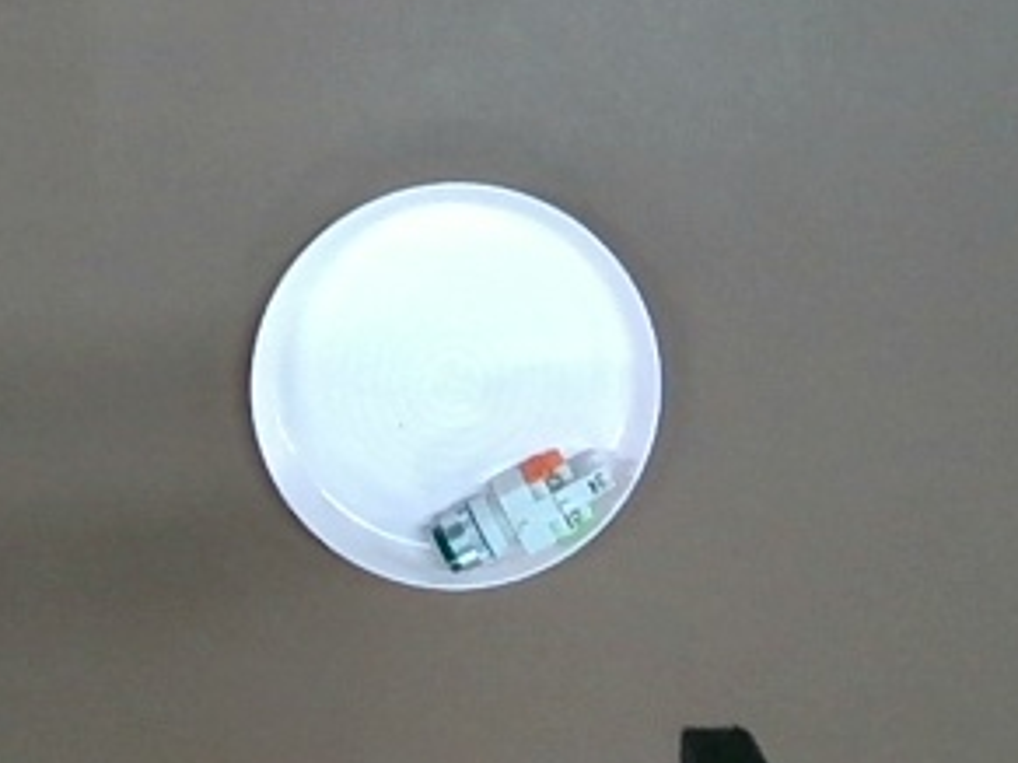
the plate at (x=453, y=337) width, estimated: 19 cm
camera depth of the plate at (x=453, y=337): 63 cm
